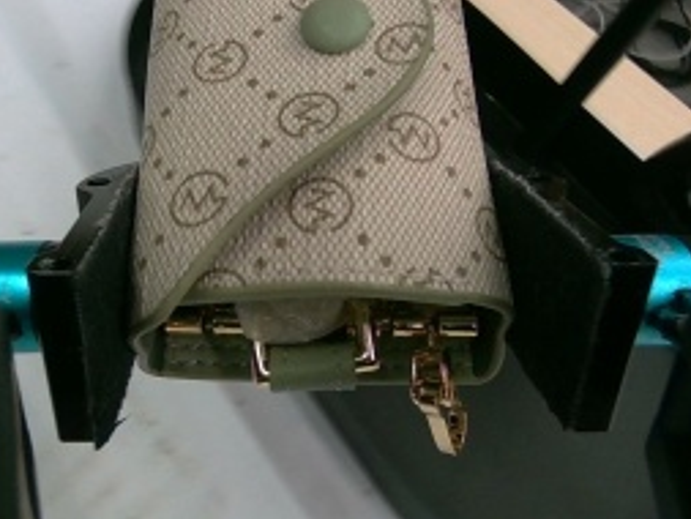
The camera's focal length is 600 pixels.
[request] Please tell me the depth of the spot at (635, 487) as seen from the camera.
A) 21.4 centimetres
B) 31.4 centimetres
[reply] A) 21.4 centimetres
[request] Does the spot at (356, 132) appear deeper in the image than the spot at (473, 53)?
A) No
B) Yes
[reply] A) No
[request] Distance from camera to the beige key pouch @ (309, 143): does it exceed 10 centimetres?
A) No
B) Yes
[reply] A) No
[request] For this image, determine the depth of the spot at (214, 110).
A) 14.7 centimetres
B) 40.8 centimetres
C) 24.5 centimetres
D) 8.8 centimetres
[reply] D) 8.8 centimetres
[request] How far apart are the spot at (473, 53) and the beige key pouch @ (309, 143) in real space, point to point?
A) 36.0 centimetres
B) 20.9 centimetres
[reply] B) 20.9 centimetres
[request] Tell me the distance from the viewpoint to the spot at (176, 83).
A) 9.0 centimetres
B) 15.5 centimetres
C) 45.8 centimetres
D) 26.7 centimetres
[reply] A) 9.0 centimetres
